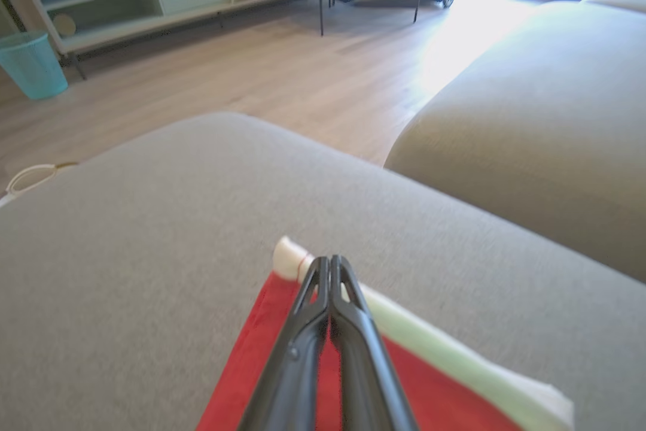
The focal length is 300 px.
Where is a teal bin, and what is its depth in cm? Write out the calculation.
Position in the image: (31, 62)
Edges: (8, 75), (55, 55)
Apparent span = √((55 - 8)² + (75 - 55)²) = 51 px
Actual span ≈ 22.7 cm
Distance = focal length × actual span / apparent span = 300 × 22.7 / 51 = 133.5 cm
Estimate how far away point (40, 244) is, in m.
0.27
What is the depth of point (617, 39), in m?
0.71
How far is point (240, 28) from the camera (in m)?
2.13
